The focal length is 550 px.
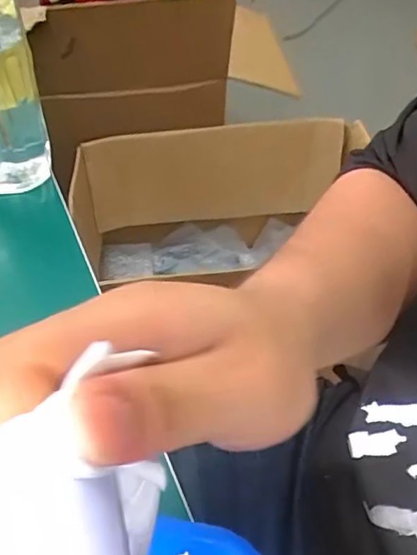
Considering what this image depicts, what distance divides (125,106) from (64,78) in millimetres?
150

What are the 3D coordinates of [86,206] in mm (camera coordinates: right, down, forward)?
(-229, -131, 1033)

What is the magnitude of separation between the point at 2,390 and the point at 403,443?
24.8cm

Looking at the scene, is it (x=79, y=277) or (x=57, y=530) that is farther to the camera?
(x=79, y=277)

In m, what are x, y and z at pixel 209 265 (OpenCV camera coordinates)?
(-0.001, -0.025, 1.245)

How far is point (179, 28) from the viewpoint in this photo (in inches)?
40.84

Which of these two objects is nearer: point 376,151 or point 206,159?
point 376,151

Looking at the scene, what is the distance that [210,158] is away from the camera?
1062 millimetres

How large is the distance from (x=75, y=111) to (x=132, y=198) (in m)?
0.237

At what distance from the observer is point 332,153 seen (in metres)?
1.116

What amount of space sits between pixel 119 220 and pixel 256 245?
338 mm

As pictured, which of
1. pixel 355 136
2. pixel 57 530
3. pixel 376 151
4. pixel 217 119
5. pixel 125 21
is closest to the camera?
pixel 57 530

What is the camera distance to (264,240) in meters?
1.258

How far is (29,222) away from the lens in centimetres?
45.0

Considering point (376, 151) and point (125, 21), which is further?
point (125, 21)

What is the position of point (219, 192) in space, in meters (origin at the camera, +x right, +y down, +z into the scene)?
(0.017, -0.161, 1.106)

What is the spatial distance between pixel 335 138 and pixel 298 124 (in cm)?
7.9

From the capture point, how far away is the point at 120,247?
3.869 feet

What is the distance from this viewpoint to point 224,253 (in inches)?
49.51

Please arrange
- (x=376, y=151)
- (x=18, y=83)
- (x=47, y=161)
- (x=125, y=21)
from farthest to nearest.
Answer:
1. (x=125, y=21)
2. (x=47, y=161)
3. (x=18, y=83)
4. (x=376, y=151)

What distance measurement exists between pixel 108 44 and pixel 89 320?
38.88 inches

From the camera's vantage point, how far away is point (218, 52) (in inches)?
44.51

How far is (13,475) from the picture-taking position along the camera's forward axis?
122 millimetres
